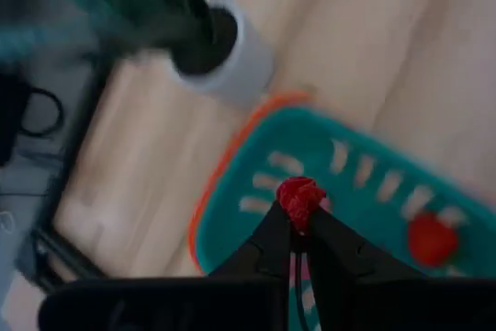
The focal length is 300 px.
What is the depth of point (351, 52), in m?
0.304
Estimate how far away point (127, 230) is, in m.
0.401
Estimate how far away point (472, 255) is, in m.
0.220
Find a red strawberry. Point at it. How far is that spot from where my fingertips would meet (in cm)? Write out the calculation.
Where the fingertips would meet: pixel (296, 220), depth ≈ 11.0 cm
Red strawberry: pixel (434, 240), depth ≈ 23.8 cm
Ahead = object depth − fingertip depth = 23.8 − 11.0 = 12.8 cm
Right of the fingertips ≈ 12.3 cm
Down from the fingertips ≈ 3.9 cm
Straight-line distance = √(ahead² + right² + down²) = √(12.8² + 12.3² + 3.9²) = 18.2 cm
